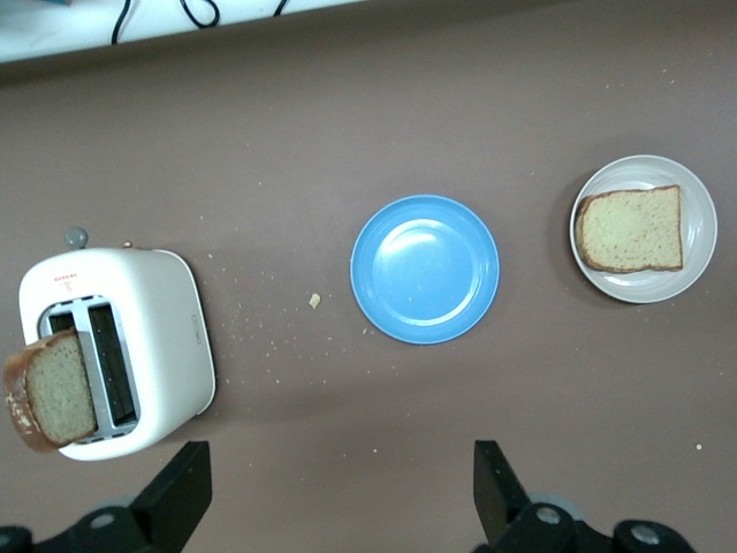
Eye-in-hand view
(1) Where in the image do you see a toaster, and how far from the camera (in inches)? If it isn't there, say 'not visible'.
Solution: column 162, row 333, 19.2 in
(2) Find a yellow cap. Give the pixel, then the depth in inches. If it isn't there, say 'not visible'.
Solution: not visible
